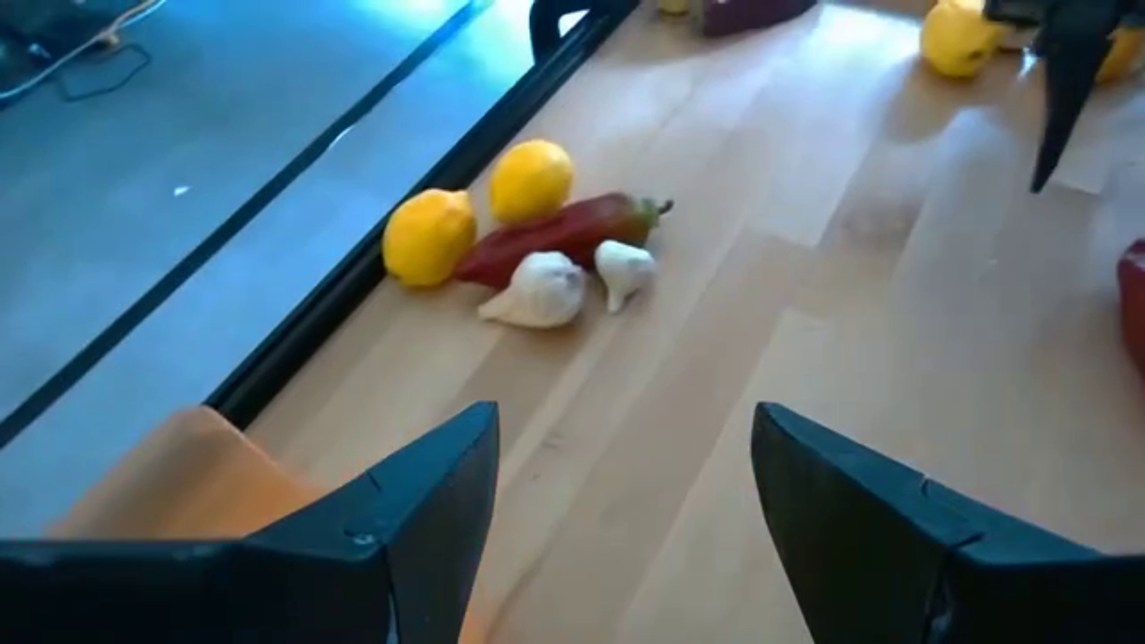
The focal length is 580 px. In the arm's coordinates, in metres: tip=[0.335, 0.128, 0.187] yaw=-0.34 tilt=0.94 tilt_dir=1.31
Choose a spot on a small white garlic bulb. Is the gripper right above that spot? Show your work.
Small white garlic bulb: at (627, 265)
Spot straight below the gripper: (646, 599)
Offset right in the image ≈ 0.000 m
Offset up in the image ≈ 0.176 m
Image right, in the arm's axes = (cos(yaw), sin(yaw)) = (cos(-0.34), sin(-0.34)) = (0.943, -0.333)
Image up, in the arm's axes = (-sin(yaw), cos(yaw)) = (0.333, 0.943)
Move = offset right × image right + offset up × image up = 0.000 × (0.943, -0.333) + 0.176 × (0.333, 0.943) = (0.059, 0.166) m
New position = tip + move = (0.335, 0.128) + (0.059, 0.166) = (0.394, 0.294) m
Length of the move = √(0.059² + 0.166²) = 0.176 m
Lined up (within 0.02 m)? 0.176 ≥ 0.02, so no
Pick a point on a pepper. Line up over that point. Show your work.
Pepper: at (618, 217)
Spot straight below the gripper: (646, 599)
Offset right in the image ≈ -0.003 m
Offset up in the image ≈ 0.210 m
Image right, in the arm's axes = (cos(yaw), sin(yaw)) = (cos(-0.34), sin(-0.34)) = (0.943, -0.333)
Image up, in the arm's axes = (-sin(yaw), cos(yaw)) = (0.333, 0.943)
Move = offset right × image right + offset up × image up = -0.003 × (0.943, -0.333) + 0.210 × (0.333, 0.943) = (0.067, 0.199) m
New position = tip + move = (0.335, 0.128) + (0.067, 0.199) = (0.402, 0.327) m
Length of the move = √(0.067² + 0.199²) = 0.210 m
Lined up before the move (within 0.02 m)? 0.210 ≥ 0.02, so no
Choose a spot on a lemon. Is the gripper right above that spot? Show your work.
Lemon: at (432, 229)
Spot straight below the gripper: (646, 599)
Offset right in the image ≈ -0.117 m
Offset up in the image ≈ 0.202 m
Image right, in the arm's axes = (cos(yaw), sin(yaw)) = (cos(-0.34), sin(-0.34)) = (0.943, -0.333)
Image up, in the arm's axes = (-sin(yaw), cos(yaw)) = (0.333, 0.943)
Move = offset right × image right + offset up × image up = -0.117 × (0.943, -0.333) + 0.202 × (0.333, 0.943) = (-0.043, 0.229) m
New position = tip + move = (0.335, 0.128) + (-0.043, 0.229) = (0.292, 0.357) m
Length of the move = √((-0.043)² + 0.229²) = 0.233 m
Lined up (within 0.02 m)? 0.233 ≥ 0.02, so no
